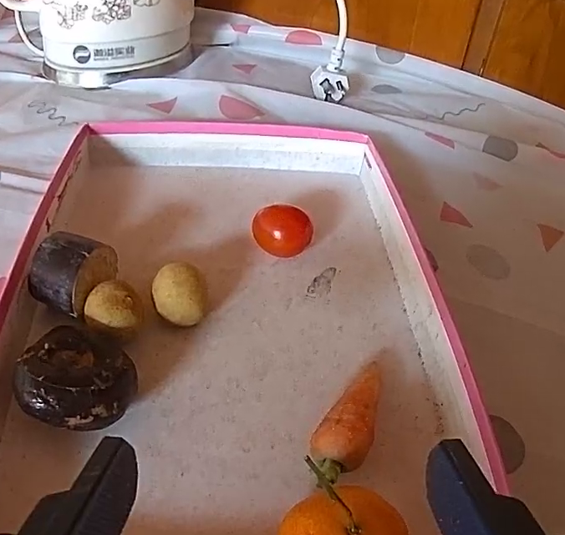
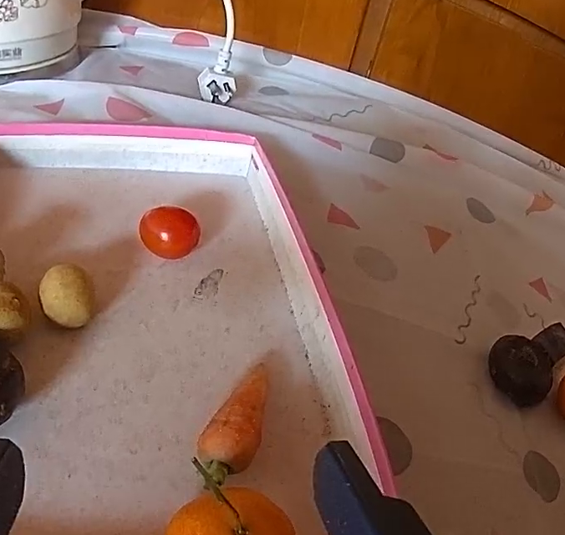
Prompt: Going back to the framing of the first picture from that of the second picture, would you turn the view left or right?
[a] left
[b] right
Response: [a]

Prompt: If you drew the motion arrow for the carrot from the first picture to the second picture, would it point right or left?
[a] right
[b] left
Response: [b]

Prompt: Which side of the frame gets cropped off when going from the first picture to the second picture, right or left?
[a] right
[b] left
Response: [b]

